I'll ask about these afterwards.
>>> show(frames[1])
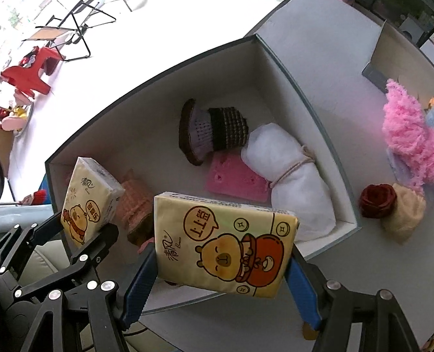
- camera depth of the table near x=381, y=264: 0.19 m
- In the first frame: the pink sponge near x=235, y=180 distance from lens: 0.22 m
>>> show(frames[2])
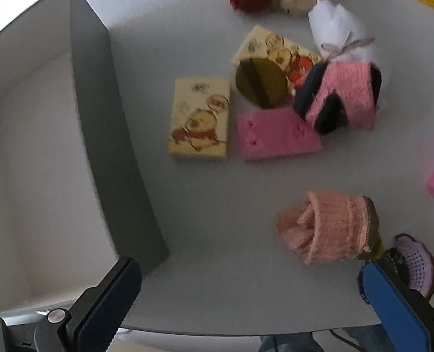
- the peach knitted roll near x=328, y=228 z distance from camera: 0.21 m
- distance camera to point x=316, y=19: 0.23 m
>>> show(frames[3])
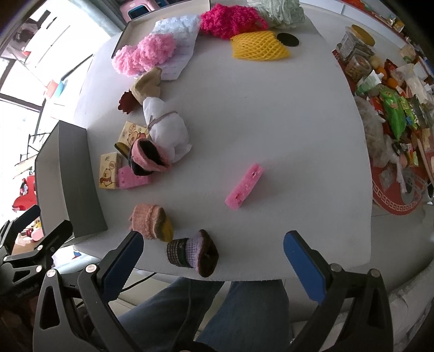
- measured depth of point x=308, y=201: 0.23 m
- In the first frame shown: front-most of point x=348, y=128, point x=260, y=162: point x=260, y=162
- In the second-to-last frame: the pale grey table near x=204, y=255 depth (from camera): 0.27 m
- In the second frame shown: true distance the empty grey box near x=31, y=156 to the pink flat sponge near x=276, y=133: 0.32 m
